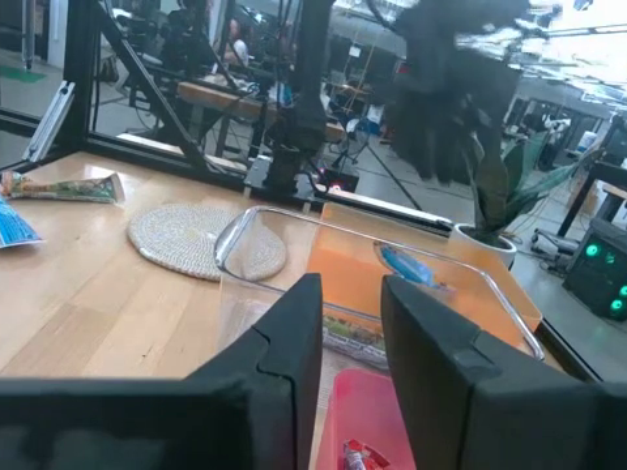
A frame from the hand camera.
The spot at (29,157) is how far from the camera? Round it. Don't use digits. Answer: Sixty centimetres.
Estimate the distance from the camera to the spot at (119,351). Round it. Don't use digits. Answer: Thirty-one centimetres.
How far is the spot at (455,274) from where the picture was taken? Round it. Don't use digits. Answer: Forty-two centimetres.
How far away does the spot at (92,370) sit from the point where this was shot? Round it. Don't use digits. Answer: Twenty-nine centimetres.
